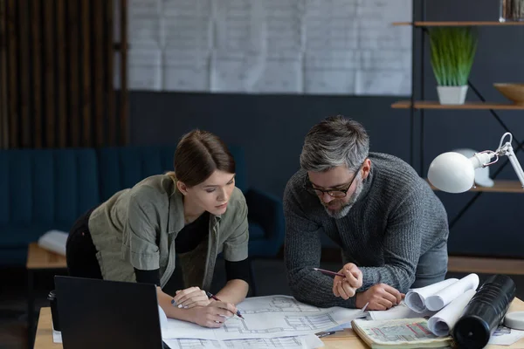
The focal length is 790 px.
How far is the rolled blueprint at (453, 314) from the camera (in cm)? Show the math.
Edge pixels: (427, 328), (476, 291)
Real size across the line of sight ≈ 14.9 cm
Apparent size = √((476 − 427)² + (328 − 291)²) = 61 px
Depth = focal length × real size / apparent size = 790 × 14.9 / 61 = 193.0 cm
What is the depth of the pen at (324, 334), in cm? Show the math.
Edge pixels: (317, 335), (335, 331)
Real size across the line of sight ≈ 4.8 cm
Apparent size = √((335 − 317)² + (335 − 331)²) = 18 px
Depth = focal length × real size / apparent size = 790 × 4.8 / 18 = 210.7 cm
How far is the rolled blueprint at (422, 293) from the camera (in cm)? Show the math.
Edge pixels: (416, 312), (455, 278)
Real size across the line of sight ≈ 13.9 cm
Apparent size = √((455 − 416)² + (312 − 278)²) = 52 px
Depth = focal length × real size / apparent size = 790 × 13.9 / 52 = 211.2 cm
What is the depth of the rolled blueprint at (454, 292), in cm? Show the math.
Edge pixels: (426, 307), (479, 278)
Real size across the line of sight ≈ 15.9 cm
Apparent size = √((479 − 426)² + (307 − 278)²) = 60 px
Depth = focal length × real size / apparent size = 790 × 15.9 / 60 = 209.3 cm
